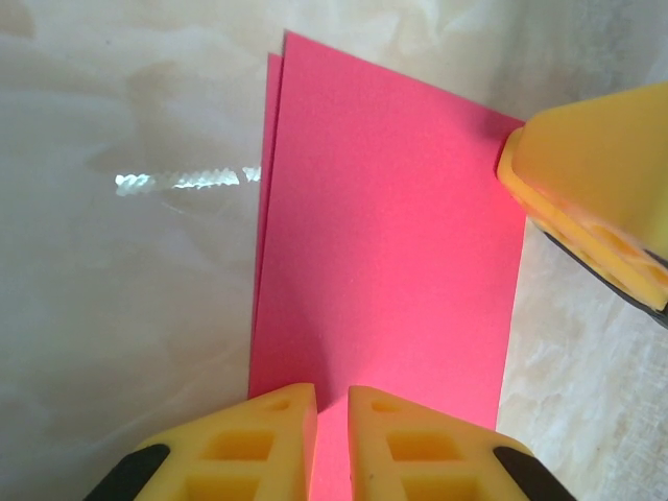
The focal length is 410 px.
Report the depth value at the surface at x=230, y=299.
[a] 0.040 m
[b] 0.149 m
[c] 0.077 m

c

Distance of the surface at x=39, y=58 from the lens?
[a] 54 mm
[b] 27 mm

a

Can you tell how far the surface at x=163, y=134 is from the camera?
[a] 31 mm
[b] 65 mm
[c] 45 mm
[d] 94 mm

b

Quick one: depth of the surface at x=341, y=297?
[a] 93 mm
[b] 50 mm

a

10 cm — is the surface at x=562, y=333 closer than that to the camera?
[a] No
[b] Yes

a

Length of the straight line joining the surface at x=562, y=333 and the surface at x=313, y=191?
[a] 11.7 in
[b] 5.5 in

b

